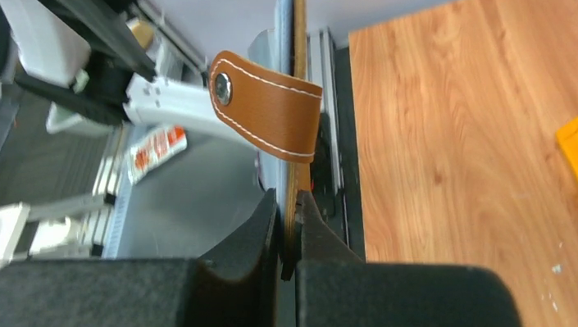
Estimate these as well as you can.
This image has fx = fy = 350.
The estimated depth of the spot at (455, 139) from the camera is 51.1 cm.
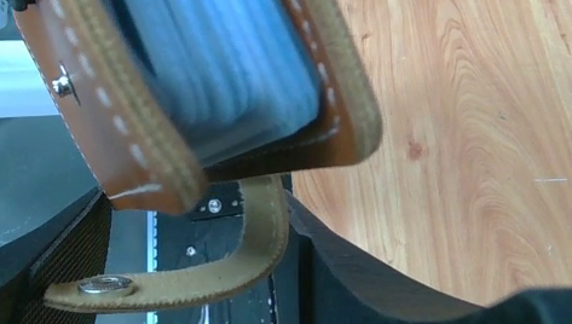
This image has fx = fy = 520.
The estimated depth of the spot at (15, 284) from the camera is 7.5 cm.
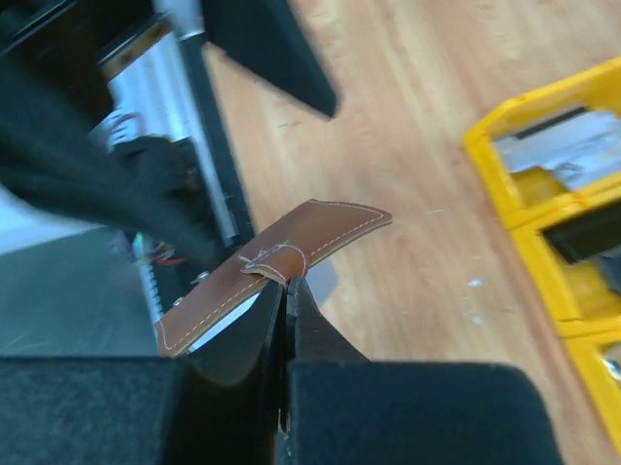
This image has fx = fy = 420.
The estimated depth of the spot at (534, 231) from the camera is 42.9 cm.
